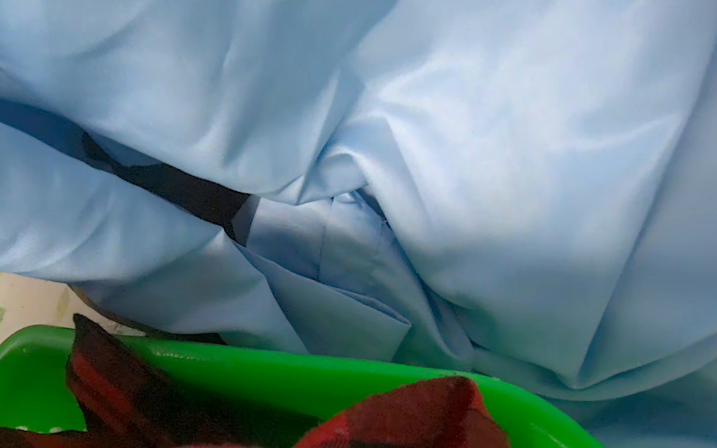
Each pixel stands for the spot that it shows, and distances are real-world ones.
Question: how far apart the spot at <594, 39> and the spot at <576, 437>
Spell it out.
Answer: Twelve centimetres.

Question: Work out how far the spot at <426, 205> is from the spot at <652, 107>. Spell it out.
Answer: Eight centimetres.

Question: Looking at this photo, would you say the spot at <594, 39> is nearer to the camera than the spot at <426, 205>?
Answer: Yes.

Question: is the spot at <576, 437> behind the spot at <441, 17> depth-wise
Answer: No.

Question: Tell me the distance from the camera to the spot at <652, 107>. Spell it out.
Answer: Eighteen centimetres.

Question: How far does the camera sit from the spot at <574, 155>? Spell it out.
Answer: Nineteen centimetres.

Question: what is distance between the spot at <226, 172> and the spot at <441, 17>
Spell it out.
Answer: Nine centimetres.

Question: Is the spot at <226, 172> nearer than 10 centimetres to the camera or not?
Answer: No.

